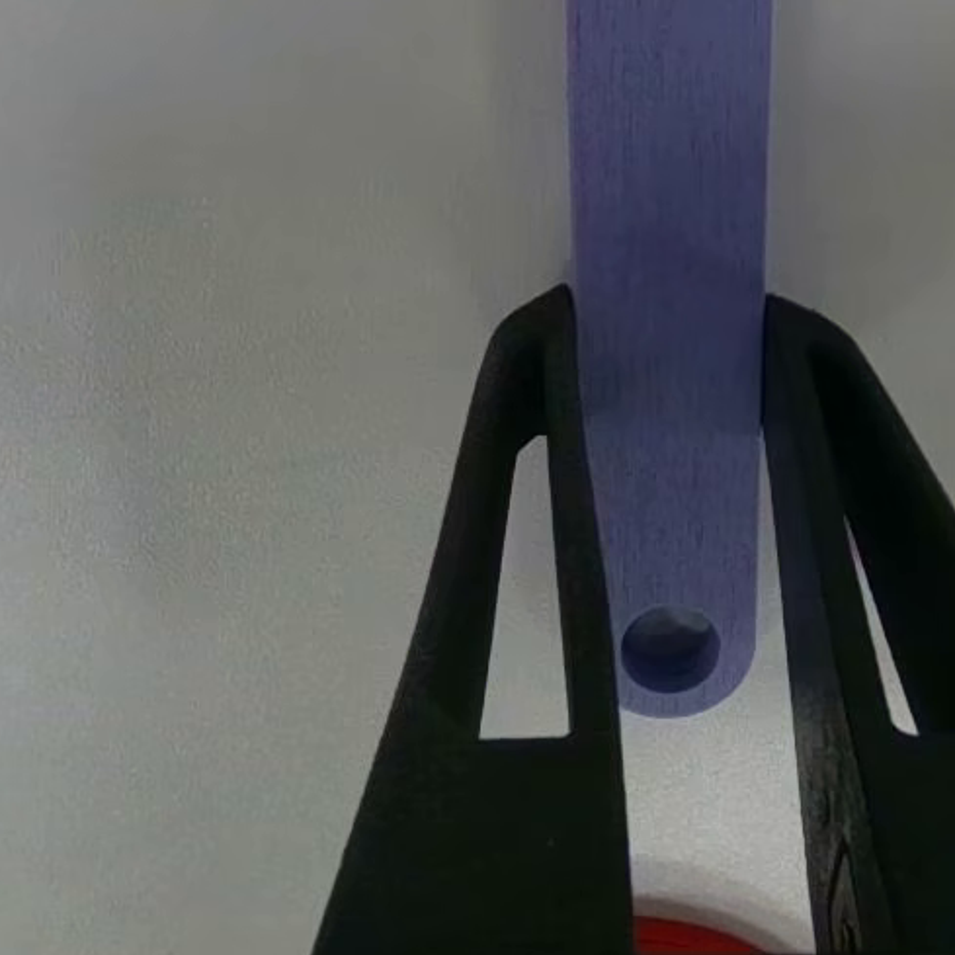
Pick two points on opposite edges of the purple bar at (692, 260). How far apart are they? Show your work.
Physical span ≈ 1.7 cm
Opposite edges: (571, 260), (764, 260)
Span in the image = 764 - 571 = 193 px
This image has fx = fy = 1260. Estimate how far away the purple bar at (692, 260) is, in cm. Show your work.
Depth = focal length * physical span / span in the image = 1260 * 1.7 / 193 = 11.1 cm
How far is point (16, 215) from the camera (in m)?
0.120
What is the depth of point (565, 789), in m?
0.076
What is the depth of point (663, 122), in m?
0.106
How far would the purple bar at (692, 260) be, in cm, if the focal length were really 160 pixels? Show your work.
Depth = focal length * physical span / span in the image = 160 * 1.7 / 193 = 1.4 cm
